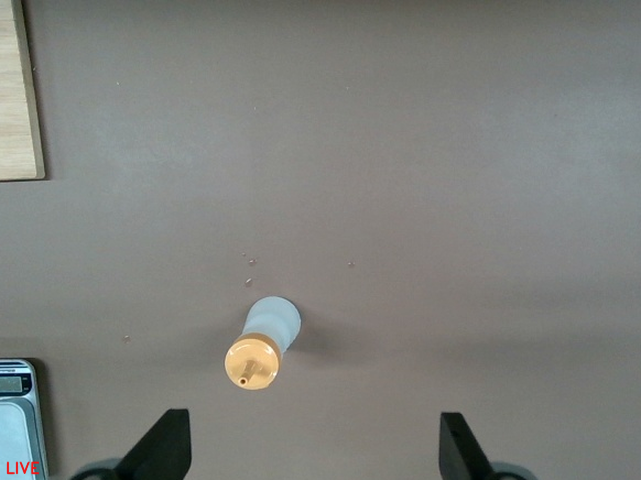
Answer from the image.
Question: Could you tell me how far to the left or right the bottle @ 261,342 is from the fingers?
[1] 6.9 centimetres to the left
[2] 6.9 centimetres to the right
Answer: [1]

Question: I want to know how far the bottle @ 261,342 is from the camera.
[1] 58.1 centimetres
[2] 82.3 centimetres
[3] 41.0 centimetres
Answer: [3]

